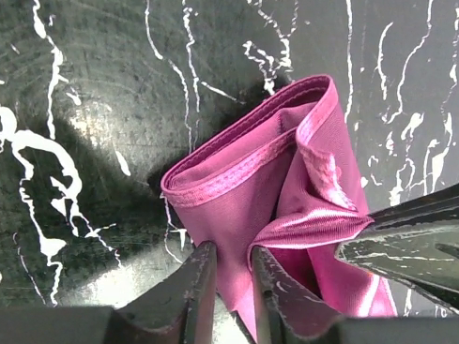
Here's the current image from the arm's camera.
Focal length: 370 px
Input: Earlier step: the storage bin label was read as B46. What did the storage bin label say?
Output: B46
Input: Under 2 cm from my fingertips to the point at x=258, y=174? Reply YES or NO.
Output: NO
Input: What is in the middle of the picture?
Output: A folded pink fabric item
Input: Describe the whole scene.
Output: A gripper is closed on a piece of deep pink fabric with stitched edges, which is bunched up and folded. Beneath it is a dark, shiny surface with white marble-like veins. Dark gripper parts come in from the bottom and the right.
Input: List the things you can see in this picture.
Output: Pink fabric item, dark marbled surface, gripper parts
